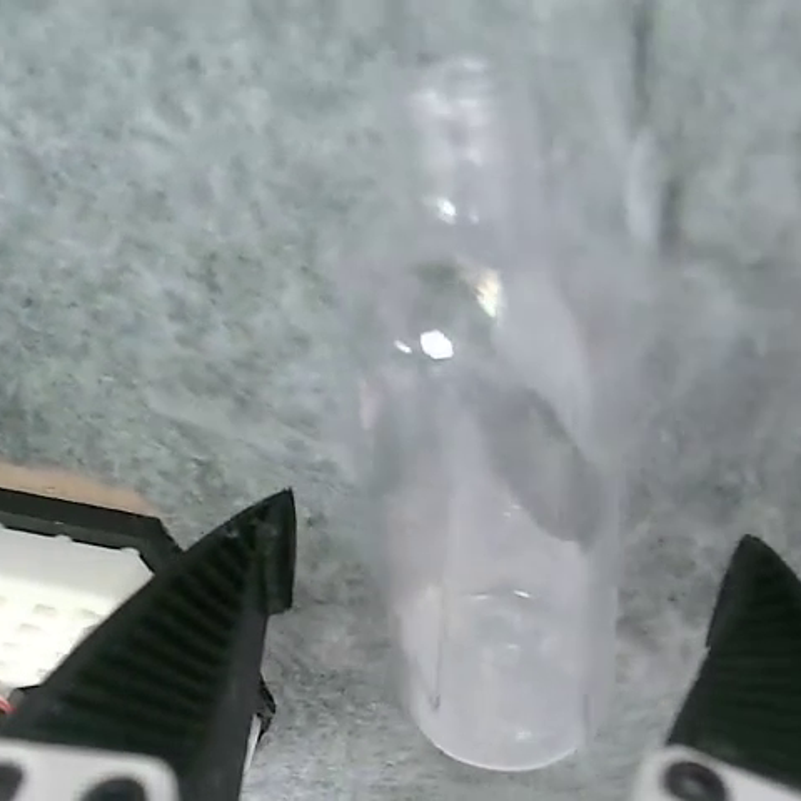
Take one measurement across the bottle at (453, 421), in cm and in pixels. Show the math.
Real span ≈ 4.6 cm
Opposite edges: (359, 439), (591, 396)
Apparent span = √((591 - 359)² + (439 - 396)²) = 236 px
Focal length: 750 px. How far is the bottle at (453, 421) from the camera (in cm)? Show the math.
Distance = focal length × real span / apparent span = 750 × 4.6 / 236 = 14.6 cm
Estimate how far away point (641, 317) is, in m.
0.130
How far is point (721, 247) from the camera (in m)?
0.123
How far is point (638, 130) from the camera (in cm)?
11.5
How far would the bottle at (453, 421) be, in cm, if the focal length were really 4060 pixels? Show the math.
Distance = focal length × real span / apparent span = 4060 × 4.6 / 236 = 79.1 cm
